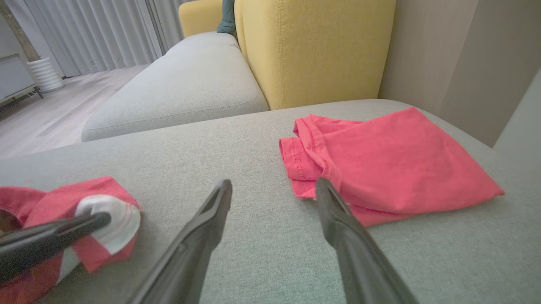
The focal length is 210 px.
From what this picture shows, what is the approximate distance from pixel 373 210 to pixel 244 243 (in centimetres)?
12.6

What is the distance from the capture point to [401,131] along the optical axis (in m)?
0.251

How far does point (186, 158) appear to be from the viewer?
1.004 ft

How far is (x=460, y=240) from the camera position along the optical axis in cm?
18.3

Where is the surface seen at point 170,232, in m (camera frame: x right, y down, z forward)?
(-0.102, 0.064, 0.211)

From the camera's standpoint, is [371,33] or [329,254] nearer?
[329,254]

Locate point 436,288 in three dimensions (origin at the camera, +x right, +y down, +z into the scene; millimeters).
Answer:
(130, 94, 157)

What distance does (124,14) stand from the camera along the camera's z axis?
283.5cm

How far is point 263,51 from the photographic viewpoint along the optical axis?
61.3 centimetres

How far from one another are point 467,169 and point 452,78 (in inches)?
12.37

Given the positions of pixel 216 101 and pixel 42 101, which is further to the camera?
pixel 42 101

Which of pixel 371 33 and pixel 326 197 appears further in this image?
pixel 371 33

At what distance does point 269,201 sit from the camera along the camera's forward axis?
232 mm

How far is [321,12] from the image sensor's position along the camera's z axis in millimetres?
447

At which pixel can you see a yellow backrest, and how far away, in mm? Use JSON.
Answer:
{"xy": [317, 47], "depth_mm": 488}

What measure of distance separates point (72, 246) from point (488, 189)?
0.380 meters

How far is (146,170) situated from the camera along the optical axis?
0.292 meters

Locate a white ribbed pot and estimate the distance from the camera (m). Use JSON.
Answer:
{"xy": [42, 73], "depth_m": 2.422}

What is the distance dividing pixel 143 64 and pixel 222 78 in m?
3.380
